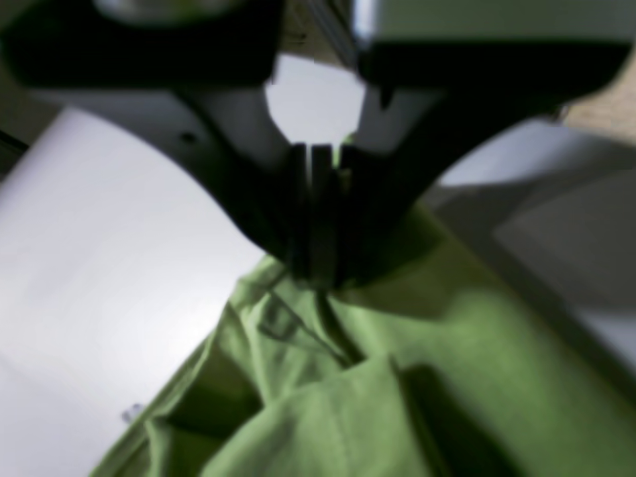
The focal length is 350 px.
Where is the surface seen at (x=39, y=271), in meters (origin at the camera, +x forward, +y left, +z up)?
(0.300, 0.234, -0.028)

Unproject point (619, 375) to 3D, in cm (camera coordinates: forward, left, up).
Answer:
(7.1, -6.0, -2.7)

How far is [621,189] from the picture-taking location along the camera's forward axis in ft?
0.279

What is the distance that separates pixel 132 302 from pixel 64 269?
0.124m

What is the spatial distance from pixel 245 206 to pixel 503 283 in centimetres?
6.5

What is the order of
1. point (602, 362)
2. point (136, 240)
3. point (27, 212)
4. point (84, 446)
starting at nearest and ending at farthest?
point (602, 362), point (84, 446), point (136, 240), point (27, 212)

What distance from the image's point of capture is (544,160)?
0.321 ft

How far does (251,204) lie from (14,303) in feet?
1.093

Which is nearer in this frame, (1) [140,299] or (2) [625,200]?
(2) [625,200]

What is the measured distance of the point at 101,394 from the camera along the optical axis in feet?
0.530

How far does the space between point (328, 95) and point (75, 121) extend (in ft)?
1.871

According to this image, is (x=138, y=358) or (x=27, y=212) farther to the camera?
(x=27, y=212)

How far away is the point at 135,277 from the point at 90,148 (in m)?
0.299

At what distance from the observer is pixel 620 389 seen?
7.0cm

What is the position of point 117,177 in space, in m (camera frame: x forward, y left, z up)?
(0.303, 0.170, 0.052)

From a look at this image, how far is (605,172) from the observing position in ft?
0.291

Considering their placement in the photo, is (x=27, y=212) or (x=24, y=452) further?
(x=27, y=212)

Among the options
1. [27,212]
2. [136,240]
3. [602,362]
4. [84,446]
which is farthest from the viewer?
[27,212]

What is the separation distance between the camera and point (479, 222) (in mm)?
100

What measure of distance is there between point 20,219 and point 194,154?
52.4 centimetres

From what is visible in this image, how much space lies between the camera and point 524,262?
90mm

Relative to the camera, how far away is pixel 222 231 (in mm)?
169

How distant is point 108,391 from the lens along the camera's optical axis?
160mm
